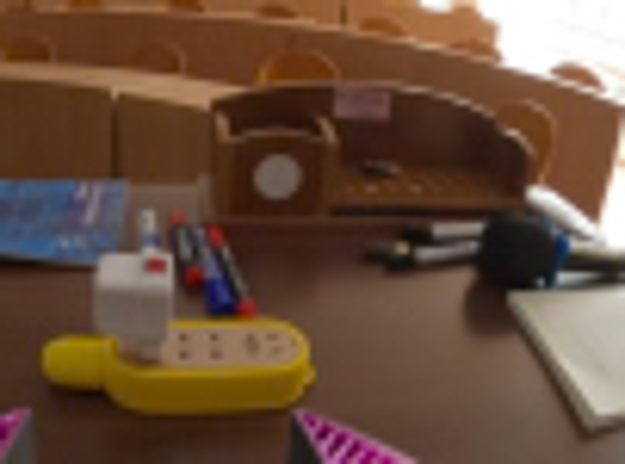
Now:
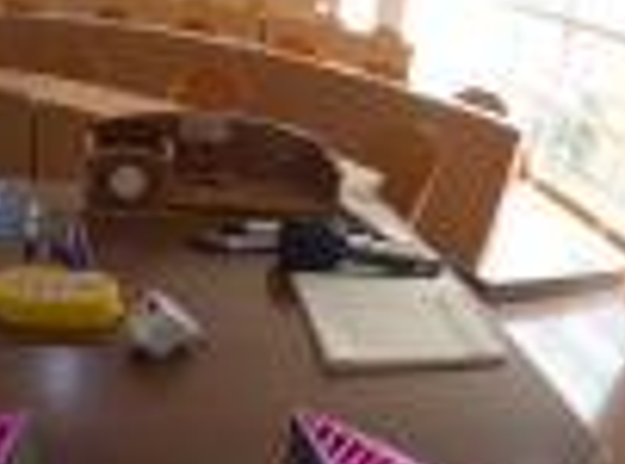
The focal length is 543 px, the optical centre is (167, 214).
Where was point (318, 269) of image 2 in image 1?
[533, 284]
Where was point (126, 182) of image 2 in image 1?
[275, 178]
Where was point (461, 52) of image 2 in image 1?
[541, 29]
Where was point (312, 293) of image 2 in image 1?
[542, 320]
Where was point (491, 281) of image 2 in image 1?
hidden
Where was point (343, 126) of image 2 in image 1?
hidden
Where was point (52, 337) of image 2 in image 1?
[211, 430]
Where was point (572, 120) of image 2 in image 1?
out of view
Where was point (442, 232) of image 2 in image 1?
hidden
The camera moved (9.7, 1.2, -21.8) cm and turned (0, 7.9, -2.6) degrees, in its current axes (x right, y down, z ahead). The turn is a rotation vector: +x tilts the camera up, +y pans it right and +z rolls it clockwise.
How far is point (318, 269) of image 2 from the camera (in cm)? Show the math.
In image 1: (533, 284)
Lens distortion: too large to triangulate
Depth ≈ 72.3 cm
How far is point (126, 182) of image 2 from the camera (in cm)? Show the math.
In image 1: (275, 178)
Lens distortion: small
With the camera's turn undone = (275, 178) rotated by (0, -7.9, 2.6) degrees = (200, 182)
Parallax in x = 200 - 126 = 74 px
Pixels from centre = 200 - 167 = 33 px
Depth = (focal length · move right - pixels from centre · move ahead) / parallax = (543 · 9.7 - 33 · (-21.8)) / 74 = (5267.1 - (-719.4)) / 74 = 5986.5 / 74 = 80.9 cm
